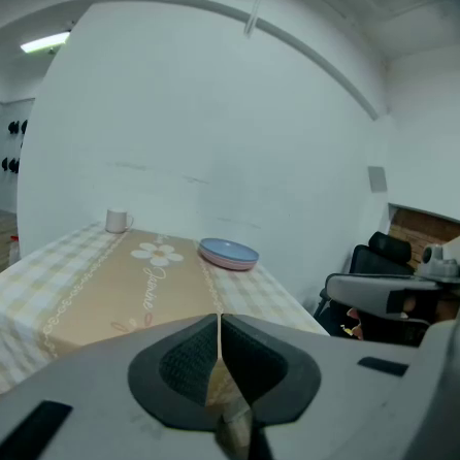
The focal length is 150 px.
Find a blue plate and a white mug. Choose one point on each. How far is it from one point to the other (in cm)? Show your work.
Blue plate: pixel (229, 251), depth ≈ 70.4 cm
White mug: pixel (117, 218), depth ≈ 56.2 cm
Difference across the image ≈ 48.0 cm
Depth difference = 70.4 - 56.2 = 14.2 cm
Straight-line distance = √(difference across the image² + depth difference²) = √(48.0² + 14.2²) = 50.1 cm
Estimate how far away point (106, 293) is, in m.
0.28
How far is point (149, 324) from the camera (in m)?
0.25
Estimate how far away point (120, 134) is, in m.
0.56
